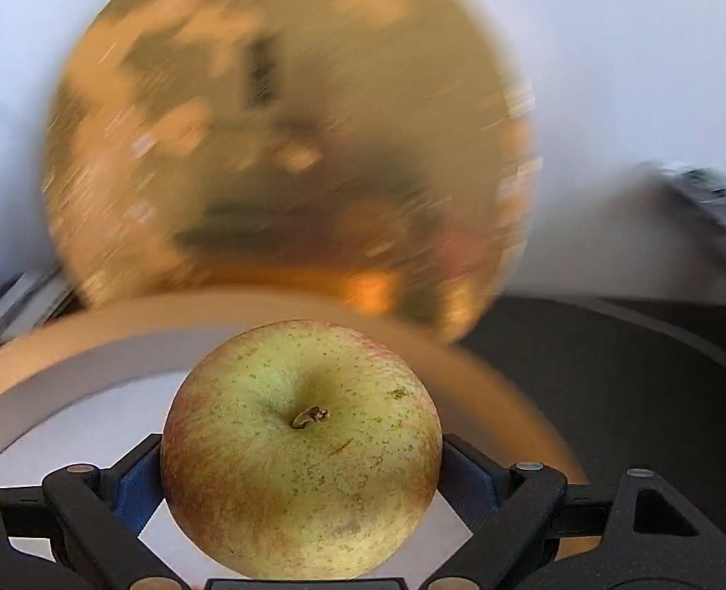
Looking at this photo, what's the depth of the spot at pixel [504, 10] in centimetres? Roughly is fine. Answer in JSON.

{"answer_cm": 34}

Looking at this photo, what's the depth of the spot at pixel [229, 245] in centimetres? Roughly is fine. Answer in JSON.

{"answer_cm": 33}

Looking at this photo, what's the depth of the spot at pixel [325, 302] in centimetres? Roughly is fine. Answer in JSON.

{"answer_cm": 31}

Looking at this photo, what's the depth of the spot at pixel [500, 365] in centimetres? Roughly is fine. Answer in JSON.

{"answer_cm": 38}

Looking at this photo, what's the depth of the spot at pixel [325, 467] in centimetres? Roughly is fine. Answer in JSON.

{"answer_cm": 10}

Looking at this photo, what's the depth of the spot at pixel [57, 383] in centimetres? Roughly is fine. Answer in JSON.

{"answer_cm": 29}

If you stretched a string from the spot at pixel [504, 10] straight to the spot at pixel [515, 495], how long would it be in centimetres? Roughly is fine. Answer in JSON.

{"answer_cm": 37}

